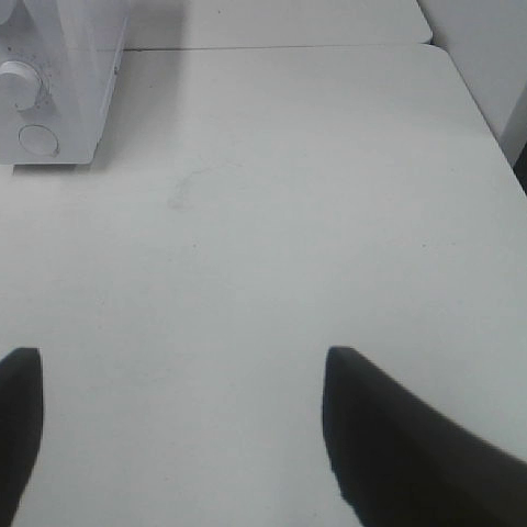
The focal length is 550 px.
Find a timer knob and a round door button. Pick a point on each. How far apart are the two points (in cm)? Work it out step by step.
Timer knob: at (19, 82), depth ≈ 45.0 cm
Round door button: at (37, 139), depth ≈ 51.2 cm
Offset across the image ≈ 3.5 cm
Depth offset = 51.2 - 45.0 = 6.2 cm
Distance = sqrt(offset across the image^2 + depth offset^2) = sqrt(3.5^2 + 6.2^2) = 7.1 cm
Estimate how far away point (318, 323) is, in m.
0.416
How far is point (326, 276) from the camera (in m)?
0.446
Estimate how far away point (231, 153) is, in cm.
55.8
